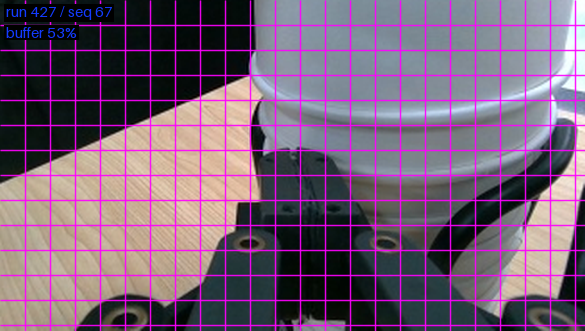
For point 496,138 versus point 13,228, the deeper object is point 13,228.
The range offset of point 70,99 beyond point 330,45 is 956 mm.
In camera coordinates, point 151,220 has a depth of 288 mm.
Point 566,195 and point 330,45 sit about 275 mm from each other.
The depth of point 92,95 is 1063 mm.
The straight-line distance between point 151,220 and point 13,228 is 116 mm.
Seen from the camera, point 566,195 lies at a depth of 279 mm.
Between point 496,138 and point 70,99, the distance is 1172 mm.
